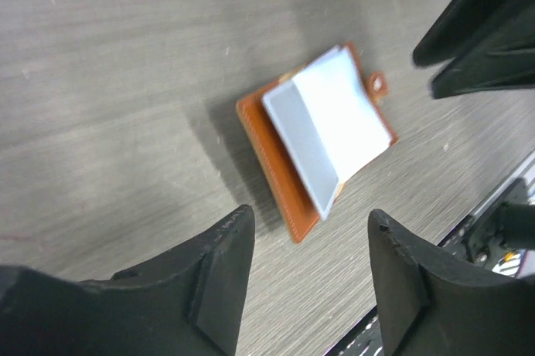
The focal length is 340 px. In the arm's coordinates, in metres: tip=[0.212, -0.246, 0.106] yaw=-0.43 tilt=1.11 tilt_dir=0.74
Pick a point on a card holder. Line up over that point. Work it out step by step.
Card holder: at (295, 205)
Going straight down, the gripper lands at: (221, 210)
Error right in the image ≈ 0.039 m
Error up in the image ≈ 0.003 m
Image right, in the arm's axes = (cos(yaw), sin(yaw)) = (cos(-0.43), sin(-0.43)) = (0.909, -0.417)
Image up, in the arm's axes = (-sin(yaw), cos(yaw)) = (0.417, 0.909)
Move = error right * image right + error up * image up = 0.039 * (0.909, -0.417) + 0.003 * (0.417, 0.909) = (0.037, -0.014) m
Goal = tip + move = (0.212, -0.246) + (0.037, -0.014) = (0.249, -0.260) m
Distance to move = sqrt(0.037^2 + (-0.014)^2) = 0.040 m
Lined up before the move (within 0.02 m)? 0.040 >= 0.02, so no
